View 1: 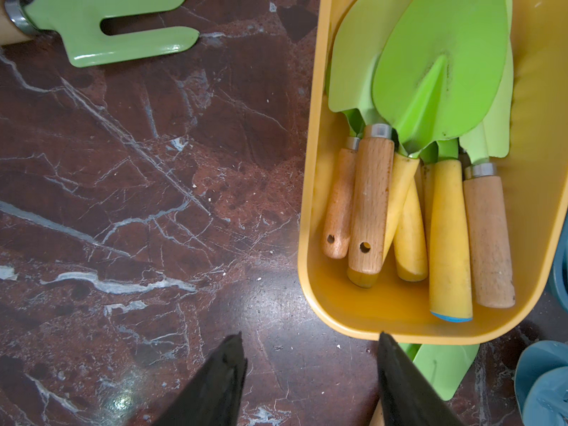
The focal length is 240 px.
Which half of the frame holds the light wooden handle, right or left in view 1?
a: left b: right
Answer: b
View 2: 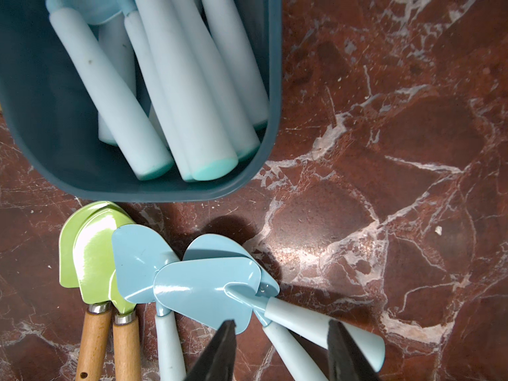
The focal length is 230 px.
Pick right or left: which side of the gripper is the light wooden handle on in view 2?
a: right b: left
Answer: b
